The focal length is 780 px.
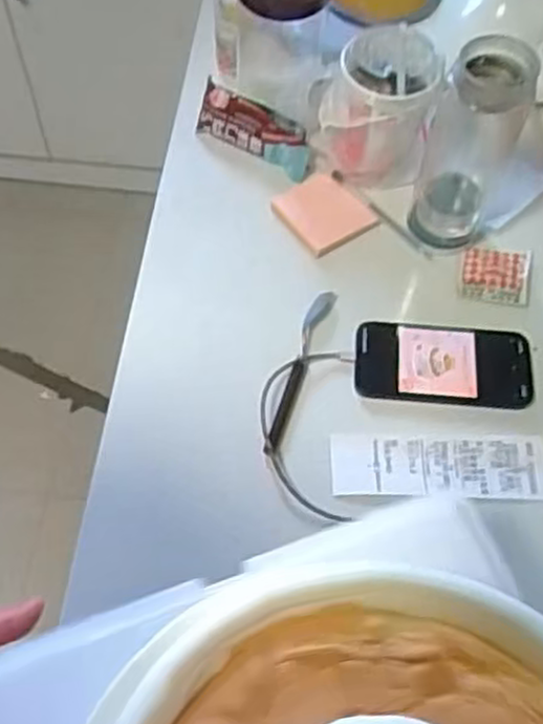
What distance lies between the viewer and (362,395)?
0.67 meters

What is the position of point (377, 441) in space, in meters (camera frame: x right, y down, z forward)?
(0.088, 0.067, 0.647)

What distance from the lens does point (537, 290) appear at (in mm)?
728

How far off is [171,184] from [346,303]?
21.7 centimetres

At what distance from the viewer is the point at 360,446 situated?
64.5 cm

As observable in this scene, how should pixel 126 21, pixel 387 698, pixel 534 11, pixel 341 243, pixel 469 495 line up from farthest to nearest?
pixel 126 21, pixel 534 11, pixel 341 243, pixel 469 495, pixel 387 698

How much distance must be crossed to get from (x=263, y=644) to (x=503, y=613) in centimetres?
8.8

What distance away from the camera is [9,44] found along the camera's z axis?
60.83 inches

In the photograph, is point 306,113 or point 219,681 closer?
point 219,681

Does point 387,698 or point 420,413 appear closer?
point 387,698

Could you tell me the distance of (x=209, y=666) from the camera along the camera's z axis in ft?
0.88

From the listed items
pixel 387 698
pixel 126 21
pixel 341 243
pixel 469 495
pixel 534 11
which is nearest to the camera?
pixel 387 698

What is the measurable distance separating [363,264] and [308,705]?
0.53 metres

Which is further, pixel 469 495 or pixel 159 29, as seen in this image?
pixel 159 29

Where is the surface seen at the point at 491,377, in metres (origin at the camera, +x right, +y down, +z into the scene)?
(0.188, 0.014, 0.676)

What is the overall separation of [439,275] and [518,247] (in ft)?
0.33

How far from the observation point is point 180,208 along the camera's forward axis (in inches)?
29.86

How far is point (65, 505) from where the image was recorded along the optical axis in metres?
1.41

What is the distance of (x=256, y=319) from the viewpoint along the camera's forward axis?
695 mm

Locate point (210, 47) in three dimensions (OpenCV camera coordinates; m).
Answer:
(-0.064, -0.319, 0.827)

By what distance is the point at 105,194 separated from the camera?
1831 millimetres

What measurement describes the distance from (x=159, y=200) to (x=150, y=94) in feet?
3.10

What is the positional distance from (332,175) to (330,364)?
0.20 m
